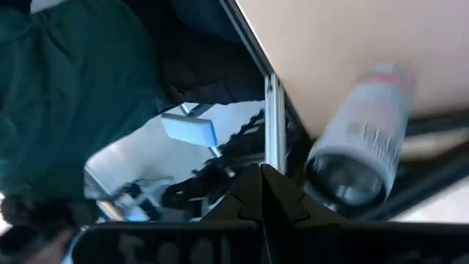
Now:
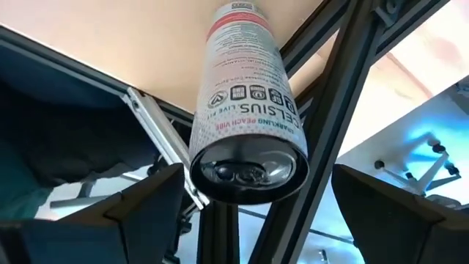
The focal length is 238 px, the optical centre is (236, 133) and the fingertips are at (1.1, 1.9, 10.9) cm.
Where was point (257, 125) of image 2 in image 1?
[370, 160]
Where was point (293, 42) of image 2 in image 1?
[423, 119]
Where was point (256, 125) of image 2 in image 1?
[370, 160]
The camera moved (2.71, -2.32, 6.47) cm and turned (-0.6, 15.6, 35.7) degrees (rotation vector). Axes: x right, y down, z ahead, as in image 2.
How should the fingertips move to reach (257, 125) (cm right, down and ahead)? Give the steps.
Match in image 1: (370, 160)
Lens distortion: small
With the camera's turn undone = (370, 160) rotated by (0.6, -15.6, -35.7) degrees = (289, 99)
Shift in x = 289 - 257 = 32 px
Pixels from centre = 289 - 236 = 53 px
Depth = (focal length · move right - pixels from centre · move ahead) / shift = (238 · 2.71 - 53 · 6.47) / 32 = (644.98 - 342.91) / 32 = 302.07 / 32 = 9.4 cm
Right of the camera = (x - centre x) · depth / focal length = (257 - 236) · 9.4 / 238 = 0.8 cm
Down from the camera = (y - centre y) · depth / focal length = (125 - 133) · 9.4 / 238 = -0.3 cm
Offset = (right, down, depth) - fingertips = (0.8, -0.3, 9.4) - (1.1, 1.9, 10.9) = (-0.3, -2.2, -1.5) cm
Between the fingers? no
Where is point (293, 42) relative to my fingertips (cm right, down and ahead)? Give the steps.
Match in image 1: (423, 119)
Lens distortion: small
With the camera's turn undone = (423, 119) rotated by (0.6, -15.6, -35.7) degrees = (302, 44)
Shift in x = 302 - 293 = 9 px, too small to triangulate
Depth ≈ 21.5 cm
Right of the camera = (x - centre x) · depth / focal length = (293 - 236) · 21.5 / 238 = 5.1 cm
Down from the camera = (y - centre y) · depth / focal length = (42 - 133) · 21.5 / 238 = -8.2 cm
Offset = (right, down, depth) - fingertips = (5.1, -8.2, 21.5) - (1.1, 1.9, 10.9) = (4.0, -10.1, 10.6) cm
Between the fingers? no
